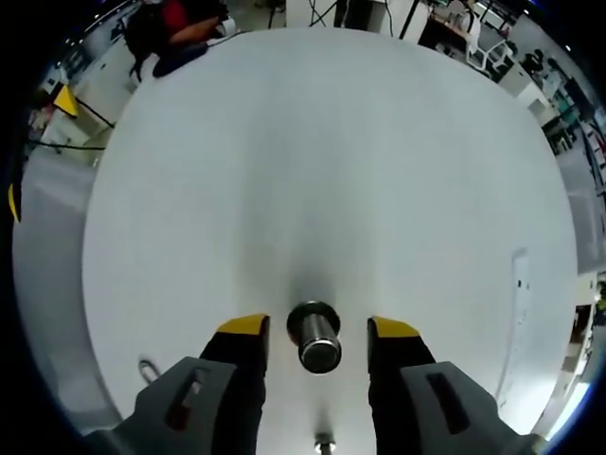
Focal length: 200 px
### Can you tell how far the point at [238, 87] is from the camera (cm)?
17.9 cm

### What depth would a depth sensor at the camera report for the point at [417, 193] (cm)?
15.8 cm

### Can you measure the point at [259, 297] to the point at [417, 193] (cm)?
15.5 cm

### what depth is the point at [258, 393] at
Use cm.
6.5 cm

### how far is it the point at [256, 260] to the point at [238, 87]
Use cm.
19.7 cm

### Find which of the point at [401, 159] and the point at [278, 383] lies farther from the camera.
The point at [401, 159]

